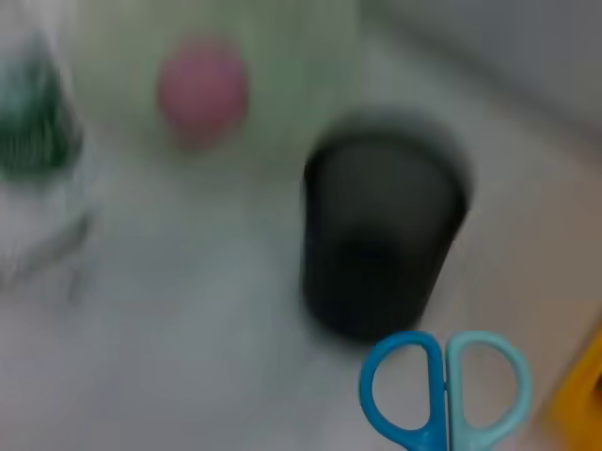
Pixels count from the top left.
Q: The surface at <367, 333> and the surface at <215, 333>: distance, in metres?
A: roughly 0.10 metres
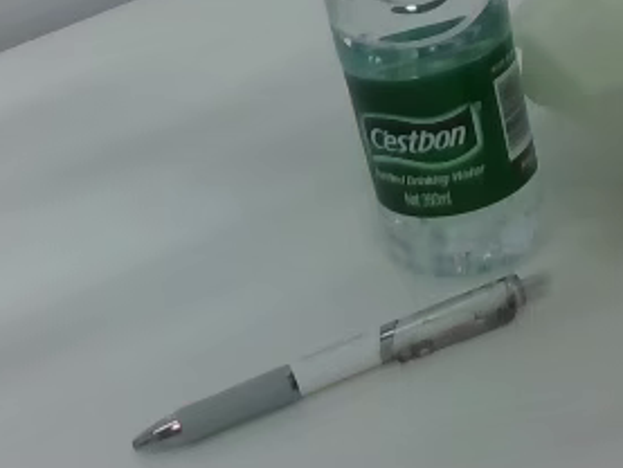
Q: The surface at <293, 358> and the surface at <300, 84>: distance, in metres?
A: roughly 0.24 metres
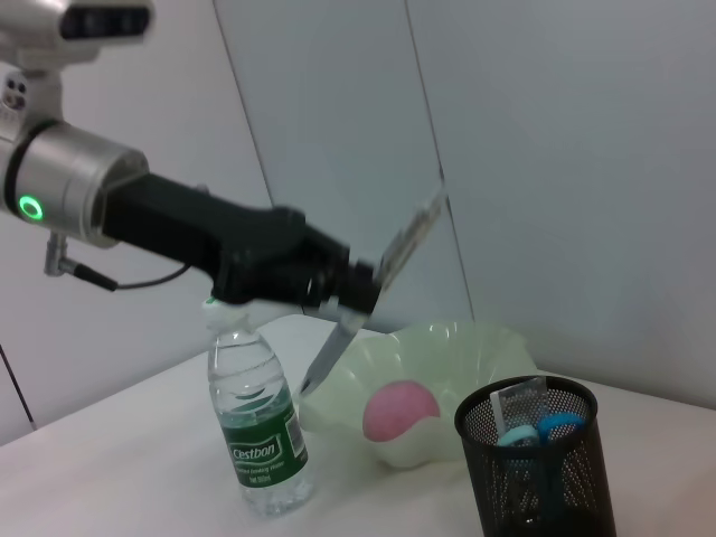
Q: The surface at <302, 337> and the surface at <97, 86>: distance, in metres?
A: roughly 0.42 metres
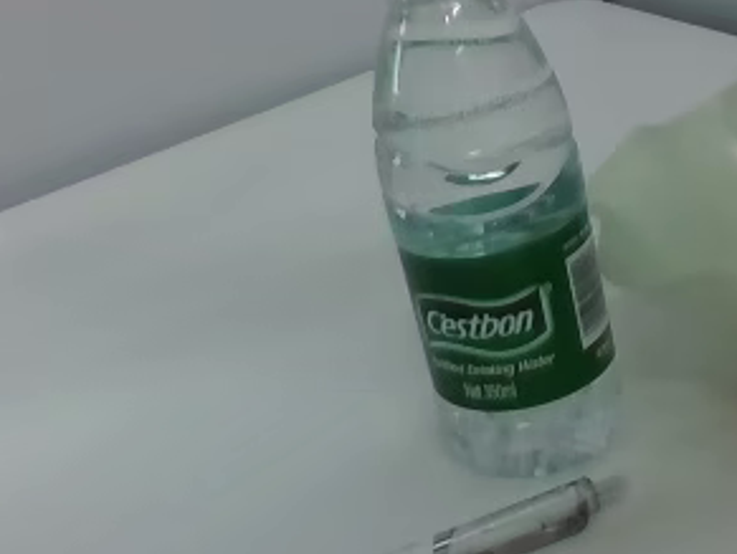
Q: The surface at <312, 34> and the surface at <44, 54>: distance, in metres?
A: roughly 0.16 metres
